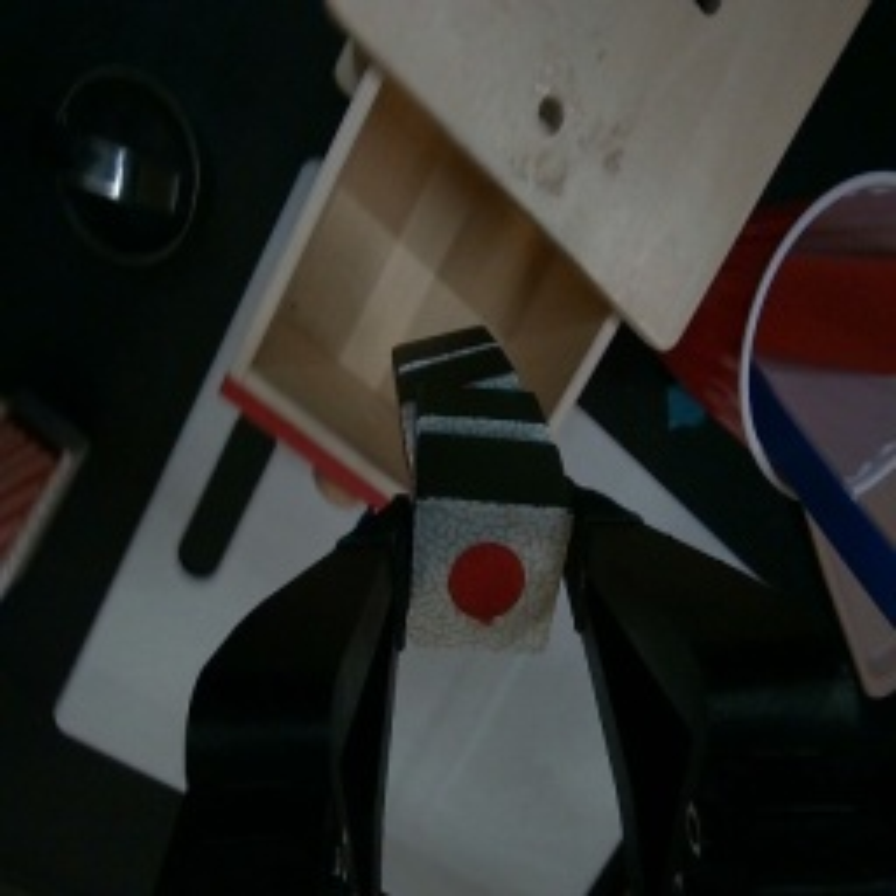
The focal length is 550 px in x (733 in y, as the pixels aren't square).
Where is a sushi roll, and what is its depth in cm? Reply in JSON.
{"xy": [488, 561], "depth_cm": 12.0}
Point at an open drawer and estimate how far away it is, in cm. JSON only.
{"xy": [421, 267], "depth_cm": 29.6}
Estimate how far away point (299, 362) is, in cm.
26.1
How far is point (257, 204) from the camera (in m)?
0.277
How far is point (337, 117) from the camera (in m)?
0.275
